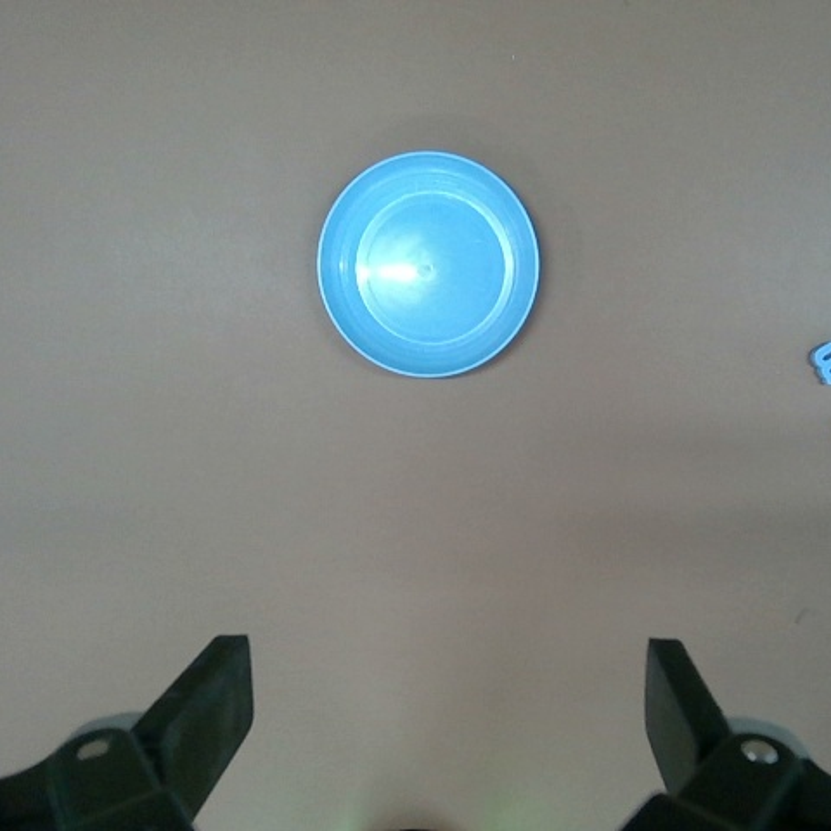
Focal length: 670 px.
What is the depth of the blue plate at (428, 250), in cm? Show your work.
Physical size ≈ 19.9 cm
Edges: (349, 185), (507, 343)
Size in pixels = √((507 − 349)² + (343 − 185)²) = 223 px
Depth = focal length × physical size / size in pixels = 670 × 19.9 / 223 = 59.8 cm
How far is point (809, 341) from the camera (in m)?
0.63
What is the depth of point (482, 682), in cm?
67.8
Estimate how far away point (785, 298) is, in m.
0.63
